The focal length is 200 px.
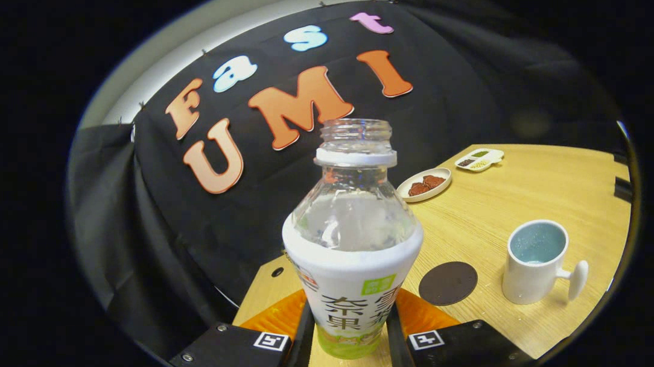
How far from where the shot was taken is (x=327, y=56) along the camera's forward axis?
0.719 meters

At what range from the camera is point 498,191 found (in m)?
0.379

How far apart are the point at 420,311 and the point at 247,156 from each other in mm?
778

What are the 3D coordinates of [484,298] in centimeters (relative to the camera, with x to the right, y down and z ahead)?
(22.5, 18.7, 16.7)

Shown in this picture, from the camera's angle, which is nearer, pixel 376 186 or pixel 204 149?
pixel 376 186

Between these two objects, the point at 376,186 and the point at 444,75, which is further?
the point at 444,75

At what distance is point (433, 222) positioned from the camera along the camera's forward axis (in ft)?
1.419

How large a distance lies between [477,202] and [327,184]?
0.498m

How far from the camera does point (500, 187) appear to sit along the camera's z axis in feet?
1.272

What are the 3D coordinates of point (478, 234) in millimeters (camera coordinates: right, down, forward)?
(304, 112, 300)

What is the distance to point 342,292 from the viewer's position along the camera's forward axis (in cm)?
6.9

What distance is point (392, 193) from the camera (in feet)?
0.265

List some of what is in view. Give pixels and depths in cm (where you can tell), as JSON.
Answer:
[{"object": "divided tray", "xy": [479, 159], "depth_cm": 58.1}, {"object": "dark round coaster", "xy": [447, 283], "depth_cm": 24.2}, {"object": "white cup", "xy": [534, 262]}, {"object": "bottle", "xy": [352, 250], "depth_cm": 6.6}, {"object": "wooden table", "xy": [502, 202], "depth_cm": 33.3}]

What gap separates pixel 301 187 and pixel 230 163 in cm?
31.6

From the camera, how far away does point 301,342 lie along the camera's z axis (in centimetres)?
6.7

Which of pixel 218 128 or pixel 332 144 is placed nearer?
pixel 332 144

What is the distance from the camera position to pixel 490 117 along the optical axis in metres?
0.765

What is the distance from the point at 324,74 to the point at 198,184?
2.460 ft
